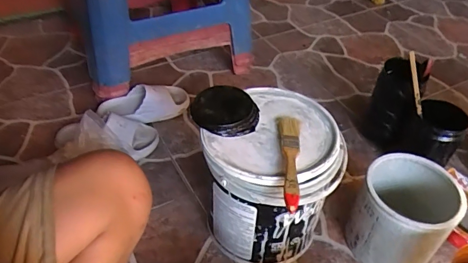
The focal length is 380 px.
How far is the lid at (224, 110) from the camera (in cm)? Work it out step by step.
Edges: (189, 110), (259, 110)
Real size parallel to the image plane: about 9.4 cm
Apparent size = 259 - 189 = 70 px
Distance = focal length * real size / apparent size = 380 * 9.4 / 70 = 51.0 cm
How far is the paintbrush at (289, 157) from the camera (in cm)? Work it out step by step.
Edges: (288, 116), (288, 210)
Real size parallel to the image plane: about 11.2 cm
Apparent size = 210 - 116 = 94 px
Distance = focal length * real size / apparent size = 380 * 11.2 / 94 = 45.3 cm
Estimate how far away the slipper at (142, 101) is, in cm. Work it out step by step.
Edges: (101, 102), (187, 107)
Real size parallel to the image plane: about 17.7 cm
Apparent size = sqrt((187 - 101)^2 + (107 - 102)^2) = 86 px
Distance = focal length * real size / apparent size = 380 * 17.7 / 86 = 78.2 cm
